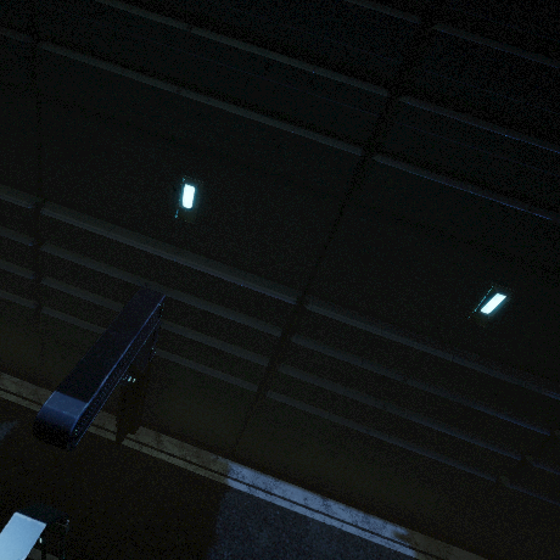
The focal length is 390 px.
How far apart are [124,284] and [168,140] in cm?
339

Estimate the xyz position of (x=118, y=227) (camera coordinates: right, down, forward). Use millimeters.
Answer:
(-3519, -1159, 8145)

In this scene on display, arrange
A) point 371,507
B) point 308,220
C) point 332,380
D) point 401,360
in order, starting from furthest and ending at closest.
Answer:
point 371,507 > point 332,380 > point 401,360 > point 308,220

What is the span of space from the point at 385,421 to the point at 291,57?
310 inches

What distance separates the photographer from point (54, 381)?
1089 cm

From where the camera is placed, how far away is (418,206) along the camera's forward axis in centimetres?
674

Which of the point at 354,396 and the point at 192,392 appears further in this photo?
the point at 192,392

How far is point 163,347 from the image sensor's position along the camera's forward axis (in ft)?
30.4

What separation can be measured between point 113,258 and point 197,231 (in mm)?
2027

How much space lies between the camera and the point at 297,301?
8148 millimetres

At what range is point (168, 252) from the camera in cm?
798

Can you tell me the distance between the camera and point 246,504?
10.4 meters

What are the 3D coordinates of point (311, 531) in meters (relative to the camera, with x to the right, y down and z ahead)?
(0.77, 6.52, 10.45)

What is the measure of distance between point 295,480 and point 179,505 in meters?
3.39

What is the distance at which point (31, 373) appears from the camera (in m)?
10.9

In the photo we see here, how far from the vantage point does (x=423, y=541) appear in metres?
11.4

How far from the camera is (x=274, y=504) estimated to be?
10.7 meters

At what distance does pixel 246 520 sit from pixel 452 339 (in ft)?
22.3

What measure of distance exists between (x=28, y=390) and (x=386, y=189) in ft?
35.8

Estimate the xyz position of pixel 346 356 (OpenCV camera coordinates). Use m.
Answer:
(1.41, 1.64, 8.70)

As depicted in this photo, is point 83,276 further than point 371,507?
No

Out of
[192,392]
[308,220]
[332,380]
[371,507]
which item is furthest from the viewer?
[371,507]

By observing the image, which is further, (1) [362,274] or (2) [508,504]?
(2) [508,504]
